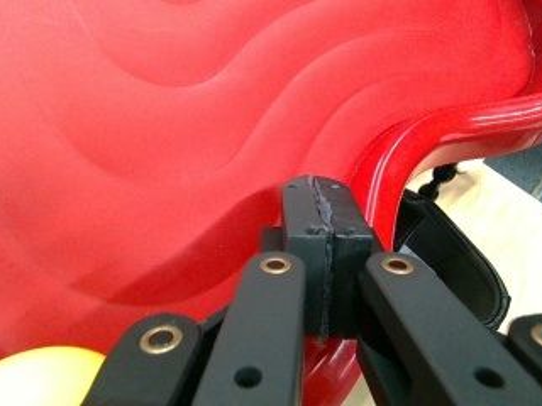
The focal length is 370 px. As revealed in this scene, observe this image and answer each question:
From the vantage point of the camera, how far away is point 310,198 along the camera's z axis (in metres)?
0.100

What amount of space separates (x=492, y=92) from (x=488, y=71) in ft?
0.037

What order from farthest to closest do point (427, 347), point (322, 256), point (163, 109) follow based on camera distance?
point (163, 109) > point (322, 256) > point (427, 347)

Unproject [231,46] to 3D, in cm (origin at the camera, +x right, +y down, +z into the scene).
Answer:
(-1.5, -5.9, 13.9)

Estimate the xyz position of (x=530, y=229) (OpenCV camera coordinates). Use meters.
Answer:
(0.359, 0.036, 0.499)

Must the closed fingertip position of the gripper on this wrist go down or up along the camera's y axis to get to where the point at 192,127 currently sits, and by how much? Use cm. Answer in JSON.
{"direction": "up", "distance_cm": 2.9}

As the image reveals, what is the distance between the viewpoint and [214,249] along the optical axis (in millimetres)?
137

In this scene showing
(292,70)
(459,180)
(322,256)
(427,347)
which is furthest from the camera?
(459,180)

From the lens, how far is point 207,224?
0.445 ft

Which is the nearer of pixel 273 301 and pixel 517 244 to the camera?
pixel 273 301

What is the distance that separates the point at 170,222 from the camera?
131 mm

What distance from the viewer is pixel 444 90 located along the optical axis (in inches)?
7.01

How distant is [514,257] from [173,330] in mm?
531

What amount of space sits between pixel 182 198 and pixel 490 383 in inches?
4.23

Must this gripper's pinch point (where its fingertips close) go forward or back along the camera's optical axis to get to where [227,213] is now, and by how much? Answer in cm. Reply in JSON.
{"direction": "forward", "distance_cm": 2.7}

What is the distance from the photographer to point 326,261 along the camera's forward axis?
8.4 centimetres

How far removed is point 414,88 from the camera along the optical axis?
0.171 m

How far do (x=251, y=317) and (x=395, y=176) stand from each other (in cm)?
9.8

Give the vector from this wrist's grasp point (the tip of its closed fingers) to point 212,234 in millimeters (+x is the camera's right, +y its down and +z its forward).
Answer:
(-33, 10, 25)

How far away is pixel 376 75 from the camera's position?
6.52 inches

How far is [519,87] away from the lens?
0.199 meters

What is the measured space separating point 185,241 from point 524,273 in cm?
48.8

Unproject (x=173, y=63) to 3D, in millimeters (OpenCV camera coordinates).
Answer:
(-34, -49, 130)

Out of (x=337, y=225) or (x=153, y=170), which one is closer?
(x=337, y=225)

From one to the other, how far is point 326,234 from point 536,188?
5.280 feet

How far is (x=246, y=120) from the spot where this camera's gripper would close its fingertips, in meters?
0.051
